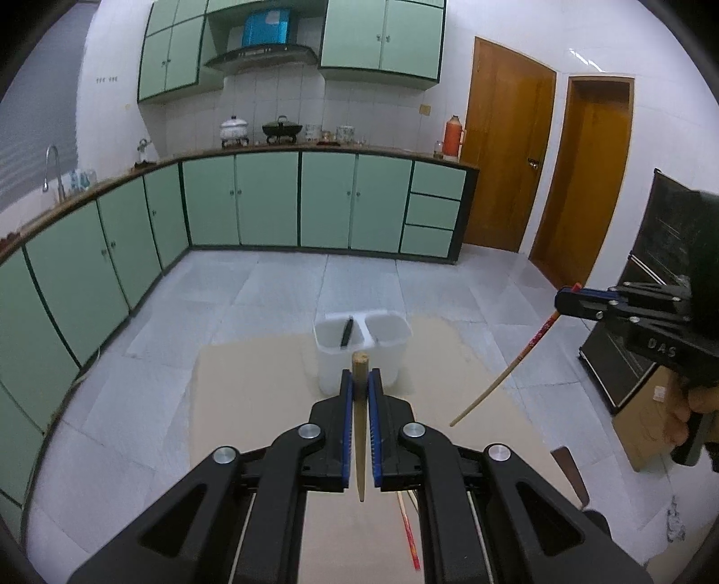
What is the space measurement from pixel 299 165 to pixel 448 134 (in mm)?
1080

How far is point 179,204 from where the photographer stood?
165.5 centimetres

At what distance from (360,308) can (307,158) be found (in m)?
1.030

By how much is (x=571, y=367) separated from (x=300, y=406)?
157.8 cm

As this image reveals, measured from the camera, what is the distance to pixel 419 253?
2.007 m

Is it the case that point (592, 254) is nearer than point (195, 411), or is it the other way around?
point (195, 411)

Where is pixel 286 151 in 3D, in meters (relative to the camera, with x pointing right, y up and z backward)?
(-0.470, 1.004, -1.548)

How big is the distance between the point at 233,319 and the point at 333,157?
1.161 metres

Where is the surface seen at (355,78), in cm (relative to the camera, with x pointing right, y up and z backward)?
(-2.8, 172.6, -157.3)

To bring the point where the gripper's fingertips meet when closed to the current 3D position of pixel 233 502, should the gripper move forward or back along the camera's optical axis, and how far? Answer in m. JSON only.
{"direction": "back", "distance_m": 0.081}

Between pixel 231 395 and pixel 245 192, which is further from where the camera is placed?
pixel 245 192

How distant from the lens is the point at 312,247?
198.6cm

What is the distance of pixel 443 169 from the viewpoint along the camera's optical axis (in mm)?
1619

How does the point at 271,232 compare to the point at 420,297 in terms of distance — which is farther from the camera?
the point at 271,232

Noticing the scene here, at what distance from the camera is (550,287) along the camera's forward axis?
79.57 inches

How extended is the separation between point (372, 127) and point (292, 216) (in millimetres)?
1004

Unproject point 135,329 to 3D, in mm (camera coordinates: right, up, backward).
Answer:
(-1259, -135, -1172)

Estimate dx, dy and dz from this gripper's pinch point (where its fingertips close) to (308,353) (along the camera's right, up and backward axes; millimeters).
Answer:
(-100, -59, -405)

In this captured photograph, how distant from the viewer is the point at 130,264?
1196 millimetres

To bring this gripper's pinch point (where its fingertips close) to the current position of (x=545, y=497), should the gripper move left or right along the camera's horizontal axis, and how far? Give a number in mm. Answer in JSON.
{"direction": "right", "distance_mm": 45}

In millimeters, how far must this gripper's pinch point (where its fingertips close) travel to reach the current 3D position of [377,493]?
306

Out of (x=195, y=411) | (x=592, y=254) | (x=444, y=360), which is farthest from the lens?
(x=592, y=254)

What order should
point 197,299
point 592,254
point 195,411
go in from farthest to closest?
point 592,254
point 197,299
point 195,411

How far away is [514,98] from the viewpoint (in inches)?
63.67

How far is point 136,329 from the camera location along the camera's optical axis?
118.4cm

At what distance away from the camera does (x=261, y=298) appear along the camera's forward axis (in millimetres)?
1523

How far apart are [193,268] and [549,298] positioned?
2.745 metres
